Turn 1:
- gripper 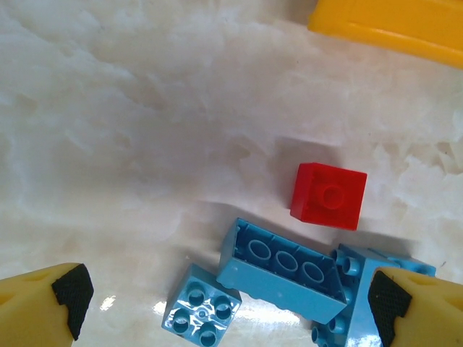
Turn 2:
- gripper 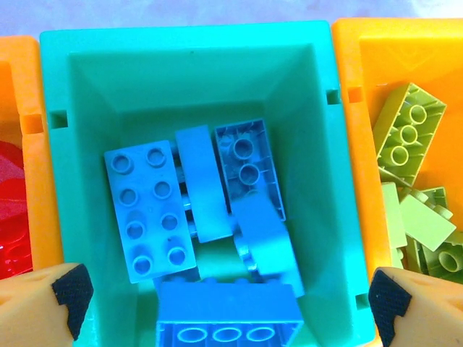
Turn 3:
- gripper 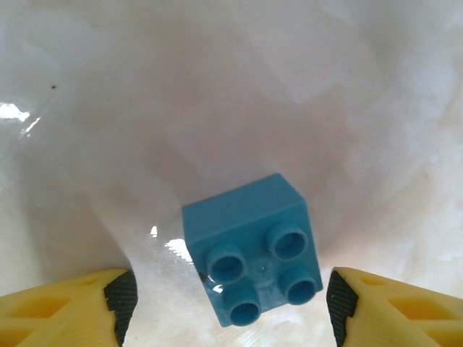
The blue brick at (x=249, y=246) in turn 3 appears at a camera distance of 2.8 inches.
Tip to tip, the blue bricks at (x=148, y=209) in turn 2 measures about 2.5 inches.
